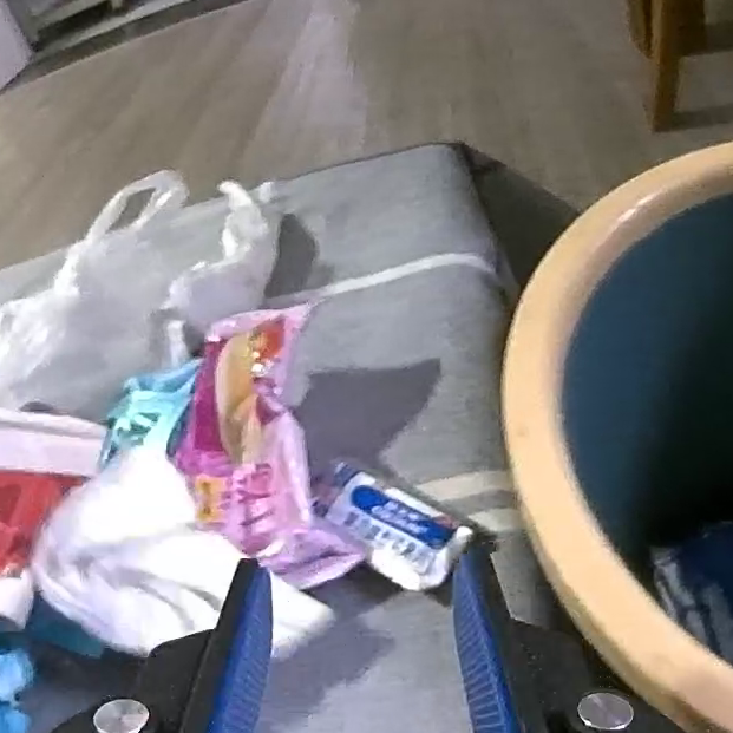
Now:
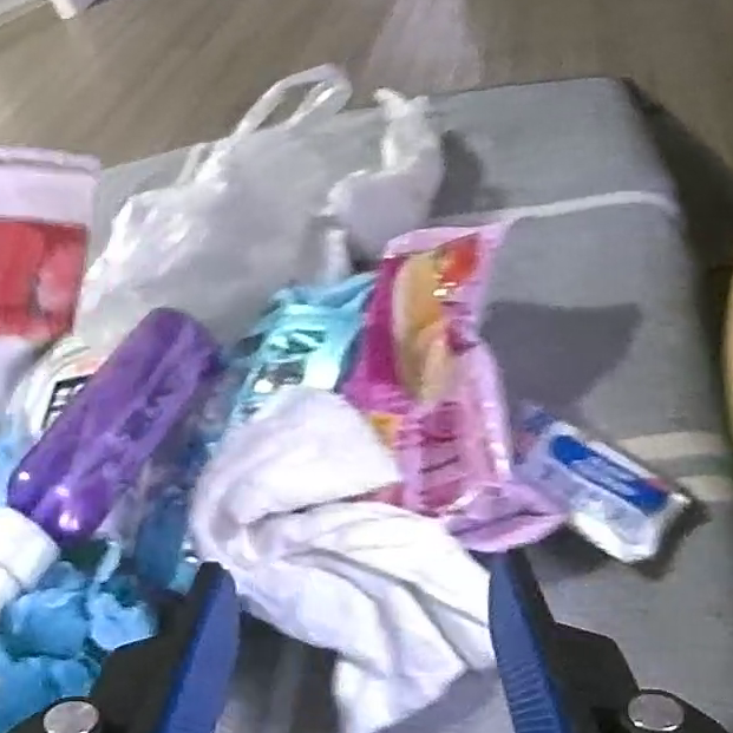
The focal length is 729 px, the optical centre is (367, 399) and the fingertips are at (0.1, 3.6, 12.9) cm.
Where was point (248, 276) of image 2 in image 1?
[105, 368]
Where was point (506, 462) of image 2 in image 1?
[308, 512]
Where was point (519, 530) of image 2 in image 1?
[324, 569]
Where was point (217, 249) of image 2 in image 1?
[75, 347]
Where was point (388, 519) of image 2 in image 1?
[206, 567]
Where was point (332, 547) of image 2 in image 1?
[163, 593]
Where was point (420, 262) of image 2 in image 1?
[239, 344]
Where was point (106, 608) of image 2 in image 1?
out of view
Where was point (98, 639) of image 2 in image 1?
out of view
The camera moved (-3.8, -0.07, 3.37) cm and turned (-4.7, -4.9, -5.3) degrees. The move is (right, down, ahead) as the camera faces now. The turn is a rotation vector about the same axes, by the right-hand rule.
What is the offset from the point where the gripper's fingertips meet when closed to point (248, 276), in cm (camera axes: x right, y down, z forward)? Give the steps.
Same point in image 1: (105, 368)
Lens distortion: too large to triangulate
Depth ≈ 24.7 cm
Right of the camera = (x − centre x) × depth / focal length = (248 − 367) × 24.7 / 729 = -4.0 cm
Down from the camera = (y − centre y) × depth / focal length = (276 − 399) × 24.7 / 729 = -4.2 cm
Offset = (right, down, depth) − fingertips = (-4.0, -4.2, 24.7) − (0.1, 3.6, 12.9) = (-4.1, -7.8, 11.8) cm
Would the fingertips close on that exact spot? no
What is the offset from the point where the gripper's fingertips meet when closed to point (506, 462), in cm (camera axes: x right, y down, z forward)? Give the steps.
Same point in image 1: (308, 512)
Lens distortion: small
Without the rotation = (308, 512) rotated by (4.7, 4.9, 5.3) degrees = (363, 448)
Shift in x = 363 − 506 = -143 px
Pixels from centre = 363 − 367 = -4 px
Depth = (focal length × move right − pixels from centre × move ahead) / shift = (729 × (-3.8) − (-4) × 3.37) / (-143) = (-2770.2 − (-13.48)) / (-143) = -2756.72 / (-143) = 19.3 cm
Right of the camera = (x − centre x) × depth / focal length = (506 − 367) × 19.3 / 729 = 3.7 cm
Down from the camera = (y − centre y) × depth / focal length = (462 − 399) × 19.3 / 729 = 1.7 cm
Offset = (right, down, depth) − fingertips = (3.7, 1.7, 19.3) − (0.1, 3.6, 12.9) = (3.6, -1.9, 6.4) cm
Would the fingertips close on that exact spot? no
